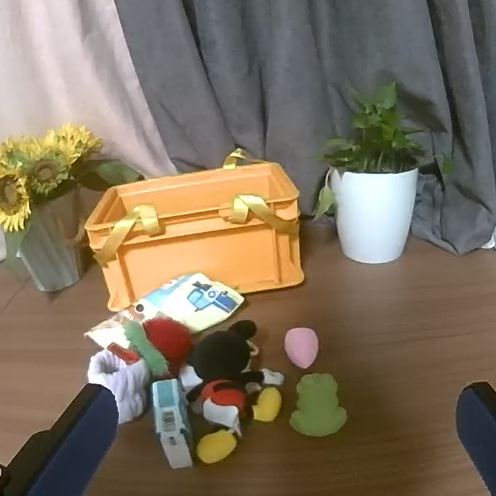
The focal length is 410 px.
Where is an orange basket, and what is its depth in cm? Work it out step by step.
Pixel: (229, 225)
Edges: (90, 244), (298, 214)
Span in pixels = √((298 − 90)² + (244 − 214)²) = 210 px
True span ≈ 27.9 cm
Distance from the camera = focal length × true span ÷ span in pixels = 410 × 27.9 ÷ 210 = 54.5 cm
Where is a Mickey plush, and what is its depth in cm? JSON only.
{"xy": [221, 358], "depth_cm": 41.4}
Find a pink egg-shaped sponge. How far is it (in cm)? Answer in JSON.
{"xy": [300, 343], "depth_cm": 45.1}
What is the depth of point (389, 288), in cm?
58.9
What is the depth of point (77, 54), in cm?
57.3
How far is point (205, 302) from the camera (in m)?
0.526
